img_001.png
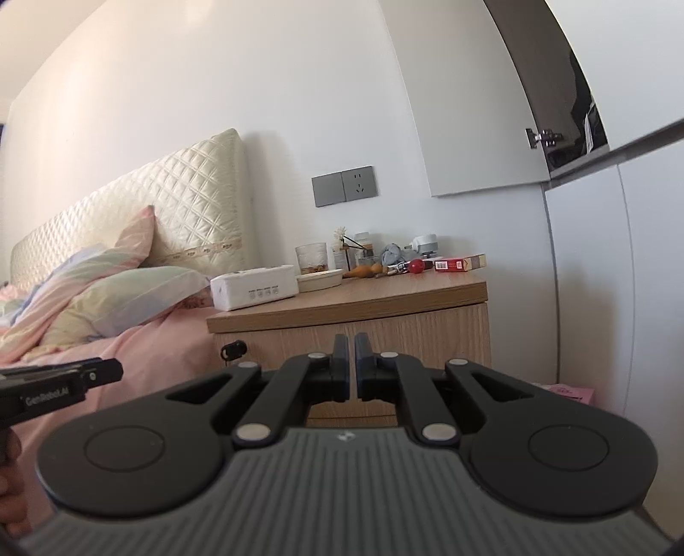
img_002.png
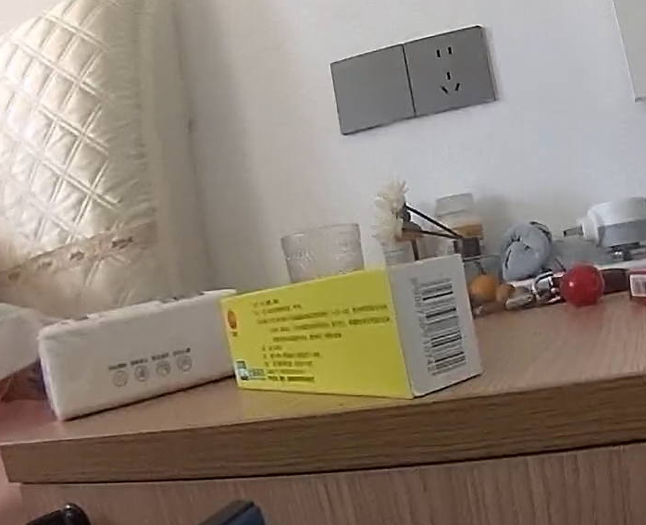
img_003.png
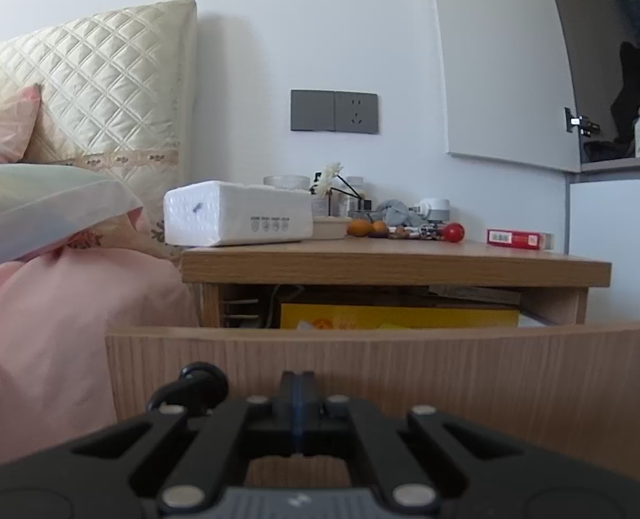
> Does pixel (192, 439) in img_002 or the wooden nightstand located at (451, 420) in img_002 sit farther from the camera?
Pixel (192, 439) in img_002 is more distant.
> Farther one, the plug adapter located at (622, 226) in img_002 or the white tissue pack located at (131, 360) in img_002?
I'd go with the plug adapter.
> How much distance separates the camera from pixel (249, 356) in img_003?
The depth is 6.2 inches.
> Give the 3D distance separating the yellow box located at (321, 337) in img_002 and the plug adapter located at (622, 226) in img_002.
They're about 15.3 inches apart.
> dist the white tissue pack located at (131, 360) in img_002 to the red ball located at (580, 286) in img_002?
About 11.8 inches apart.
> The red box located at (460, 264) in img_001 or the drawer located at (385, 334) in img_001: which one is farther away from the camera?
It's the red box.
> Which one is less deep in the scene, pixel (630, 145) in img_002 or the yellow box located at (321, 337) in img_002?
The closer one is the yellow box located at (321, 337) in img_002.
